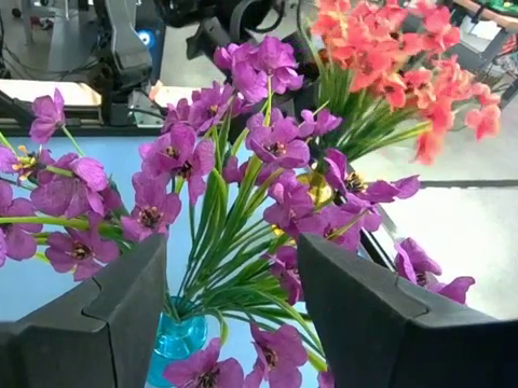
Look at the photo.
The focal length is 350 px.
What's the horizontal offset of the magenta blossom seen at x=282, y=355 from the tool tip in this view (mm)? right: 25
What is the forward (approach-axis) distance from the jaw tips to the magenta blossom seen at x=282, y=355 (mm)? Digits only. 34
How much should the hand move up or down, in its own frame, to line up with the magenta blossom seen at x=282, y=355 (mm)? down: 78
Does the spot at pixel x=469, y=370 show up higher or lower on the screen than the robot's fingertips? lower
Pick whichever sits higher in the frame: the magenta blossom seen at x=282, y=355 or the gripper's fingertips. the gripper's fingertips
